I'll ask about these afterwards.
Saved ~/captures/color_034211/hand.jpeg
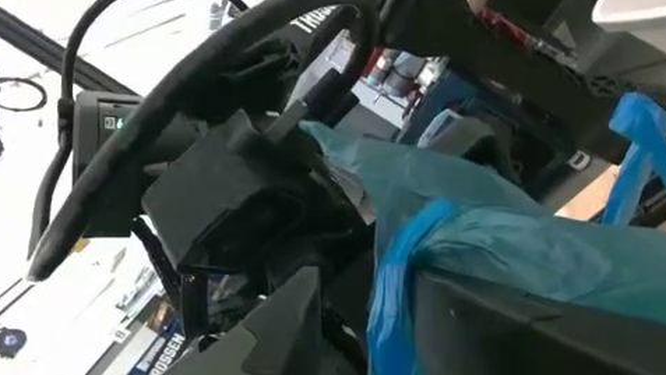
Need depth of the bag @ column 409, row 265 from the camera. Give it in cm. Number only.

10.0

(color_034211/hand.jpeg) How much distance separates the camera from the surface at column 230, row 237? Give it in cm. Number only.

16.9

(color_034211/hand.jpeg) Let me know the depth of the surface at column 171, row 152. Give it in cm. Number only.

22.2

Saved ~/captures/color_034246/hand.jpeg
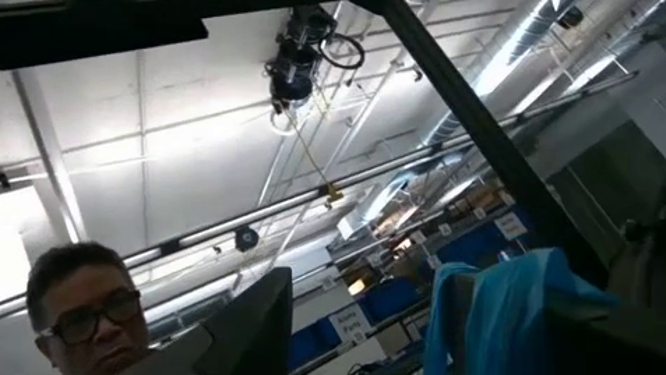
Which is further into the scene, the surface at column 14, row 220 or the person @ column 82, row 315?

surface at column 14, row 220

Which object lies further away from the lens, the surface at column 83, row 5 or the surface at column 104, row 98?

surface at column 104, row 98

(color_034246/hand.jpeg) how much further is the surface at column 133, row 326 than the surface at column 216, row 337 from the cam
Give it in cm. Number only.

64.7

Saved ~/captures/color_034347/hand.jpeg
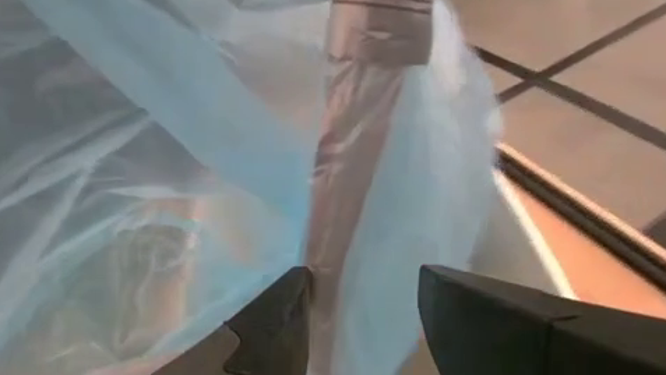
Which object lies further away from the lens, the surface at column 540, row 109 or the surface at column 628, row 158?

surface at column 540, row 109

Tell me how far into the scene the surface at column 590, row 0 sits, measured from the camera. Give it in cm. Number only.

229.9

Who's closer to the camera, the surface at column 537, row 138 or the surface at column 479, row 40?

surface at column 537, row 138

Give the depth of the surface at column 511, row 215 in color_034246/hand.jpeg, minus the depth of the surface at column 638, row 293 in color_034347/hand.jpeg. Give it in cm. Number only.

378.9

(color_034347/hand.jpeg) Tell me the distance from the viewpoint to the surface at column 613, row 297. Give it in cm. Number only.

45.8

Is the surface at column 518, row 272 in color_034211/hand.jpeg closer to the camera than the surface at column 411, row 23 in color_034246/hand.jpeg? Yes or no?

yes

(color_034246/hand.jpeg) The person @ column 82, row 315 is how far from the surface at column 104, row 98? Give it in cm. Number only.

237.3

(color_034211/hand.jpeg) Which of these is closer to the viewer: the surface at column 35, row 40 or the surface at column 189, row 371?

surface at column 189, row 371

